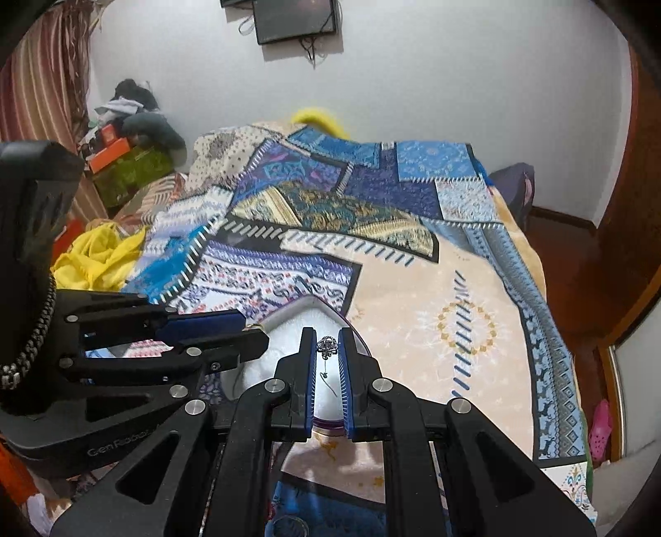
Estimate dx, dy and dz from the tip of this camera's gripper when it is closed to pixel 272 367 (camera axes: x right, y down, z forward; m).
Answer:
(-0.036, 0.029, 0.039)

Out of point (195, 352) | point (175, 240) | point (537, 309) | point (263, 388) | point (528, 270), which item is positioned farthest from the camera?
point (175, 240)

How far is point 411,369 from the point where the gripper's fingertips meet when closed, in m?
0.083

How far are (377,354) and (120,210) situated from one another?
4.338ft

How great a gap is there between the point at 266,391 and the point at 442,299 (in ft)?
0.606

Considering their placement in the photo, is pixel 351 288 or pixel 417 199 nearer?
pixel 351 288

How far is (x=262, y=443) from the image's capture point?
2.20 inches

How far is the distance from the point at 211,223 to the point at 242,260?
0.068 meters

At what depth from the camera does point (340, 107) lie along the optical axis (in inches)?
44.08

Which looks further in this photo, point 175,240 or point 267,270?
point 175,240

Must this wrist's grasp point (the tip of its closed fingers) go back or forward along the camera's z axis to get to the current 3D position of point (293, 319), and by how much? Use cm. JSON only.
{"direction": "forward", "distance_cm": 6.4}

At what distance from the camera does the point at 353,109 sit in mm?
1117

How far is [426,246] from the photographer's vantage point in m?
0.254

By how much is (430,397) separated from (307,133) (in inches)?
29.51

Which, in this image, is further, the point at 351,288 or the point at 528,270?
the point at 528,270

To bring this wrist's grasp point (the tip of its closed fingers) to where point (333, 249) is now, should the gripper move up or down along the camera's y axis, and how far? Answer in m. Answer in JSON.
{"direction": "up", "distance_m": 0.060}

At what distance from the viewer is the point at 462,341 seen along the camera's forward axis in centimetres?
17.6

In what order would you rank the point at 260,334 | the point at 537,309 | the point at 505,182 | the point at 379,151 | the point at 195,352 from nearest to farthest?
1. the point at 195,352
2. the point at 260,334
3. the point at 537,309
4. the point at 379,151
5. the point at 505,182

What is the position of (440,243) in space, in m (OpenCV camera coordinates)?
(0.131, -0.033, 0.260)

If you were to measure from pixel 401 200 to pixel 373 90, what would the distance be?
929 mm

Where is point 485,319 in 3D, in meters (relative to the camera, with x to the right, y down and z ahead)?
(0.142, 0.040, 0.187)

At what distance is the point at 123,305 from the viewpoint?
0.402ft

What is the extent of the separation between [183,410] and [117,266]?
1.822 ft

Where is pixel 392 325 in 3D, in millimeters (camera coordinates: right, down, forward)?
(57, 43, 200)

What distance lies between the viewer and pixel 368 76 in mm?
963

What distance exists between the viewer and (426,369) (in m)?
0.167

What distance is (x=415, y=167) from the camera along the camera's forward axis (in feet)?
1.779
